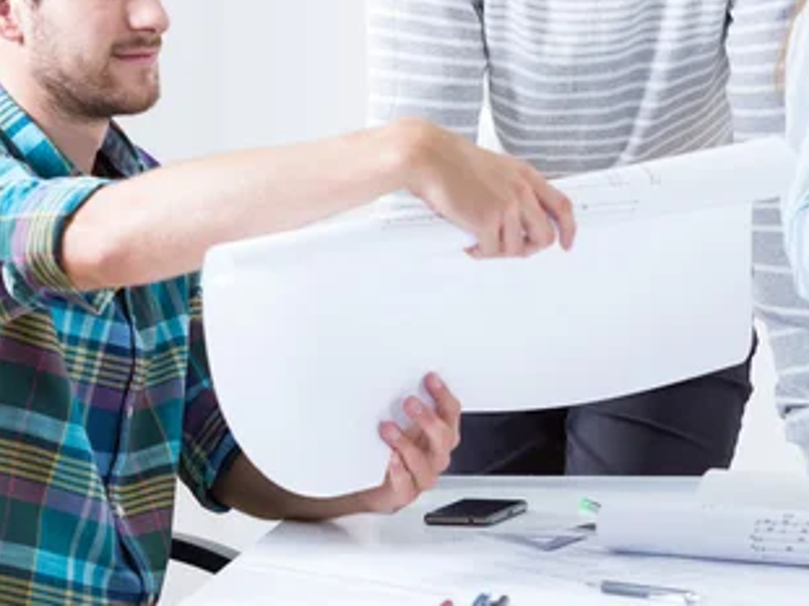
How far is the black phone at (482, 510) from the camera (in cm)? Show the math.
Opposite edges: (427, 512), (524, 512)
Real size across the line of sight ≈ 7.8 cm
Apparent size = 524 - 427 = 97 px
Focal length ≈ 3370 px
Distance = focal length · real size / apparent size = 3370 · 7.8 / 97 = 271.0 cm
